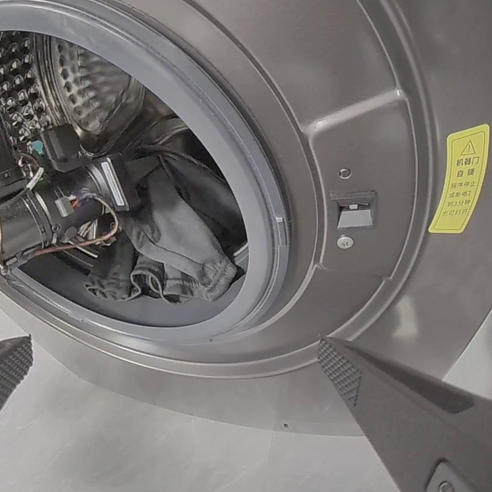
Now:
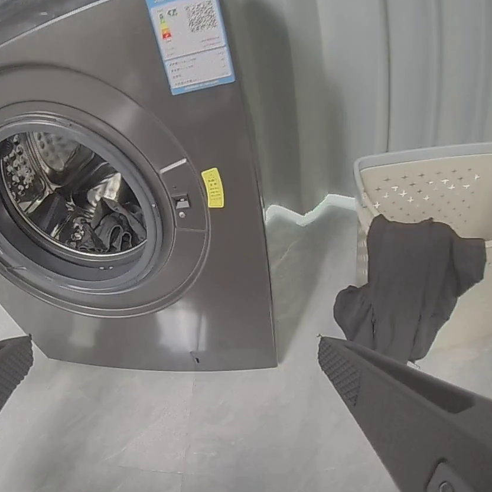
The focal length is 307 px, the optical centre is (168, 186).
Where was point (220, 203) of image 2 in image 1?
[460, 223]
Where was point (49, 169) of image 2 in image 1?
[82, 131]
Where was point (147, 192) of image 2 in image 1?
[265, 184]
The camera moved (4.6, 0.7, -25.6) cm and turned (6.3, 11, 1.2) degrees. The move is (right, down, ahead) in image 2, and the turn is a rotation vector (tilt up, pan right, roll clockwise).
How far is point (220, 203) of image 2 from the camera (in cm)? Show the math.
Same point in image 1: (460, 223)
Lens distortion: too large to triangulate
Estimated depth: about 38.7 cm
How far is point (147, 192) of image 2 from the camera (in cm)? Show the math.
Same point in image 1: (265, 184)
Lens distortion: small
Without the rotation = (265, 184) rotated by (-6.3, -11, -1.2) degrees = (204, 216)
Parallax in x = 204 - 147 = 57 px
Pixels from centre = 204 - 168 = 36 px
Depth = (focal length * move right - pixels from centre * move ahead) / parallax = (307 * 4.6 - 36 * (-25.6)) / 57 = (1412.2 - (-921.6)) / 57 = 2333.8 / 57 = 40.9 cm
